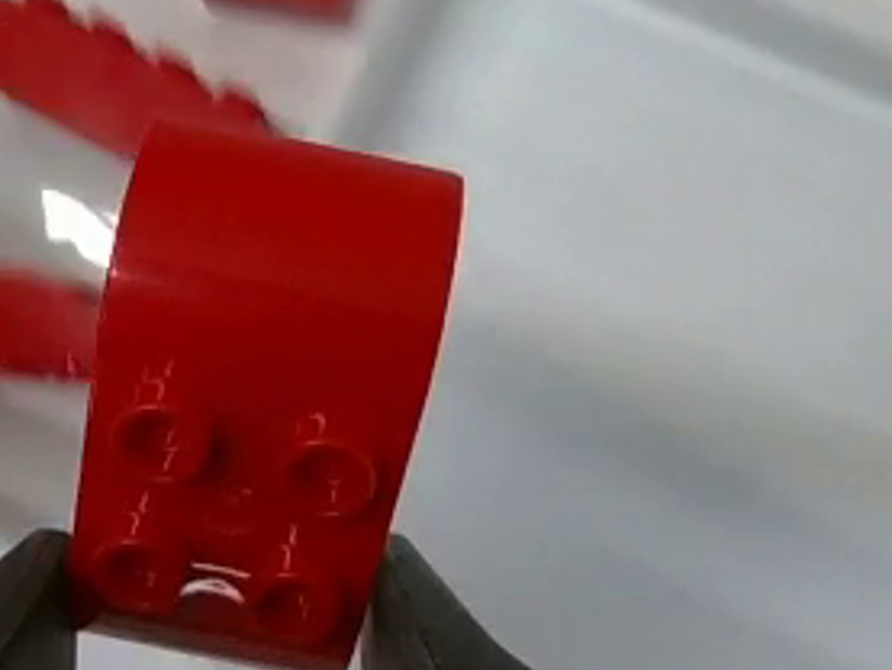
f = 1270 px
Tell me: right or left, which way does the red brick at pixel column 262, row 375 have to move to be centred across the width of the photo?
[A] left
[B] right
Answer: B
Would the red brick at pixel column 262, row 375 be too wide to fit between fingers spread 5.1 centimeters apart?
[A] No
[B] Yes
Answer: A
